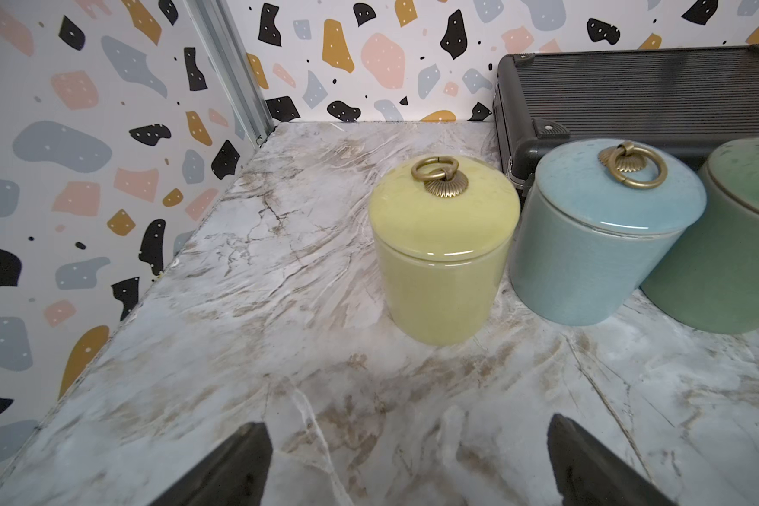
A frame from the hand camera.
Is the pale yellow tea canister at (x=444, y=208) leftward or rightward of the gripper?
The answer is right.
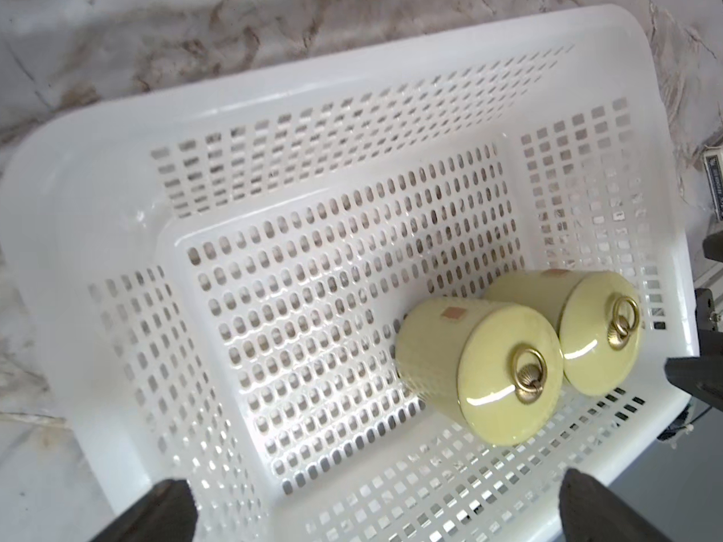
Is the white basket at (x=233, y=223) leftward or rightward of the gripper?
The answer is left.
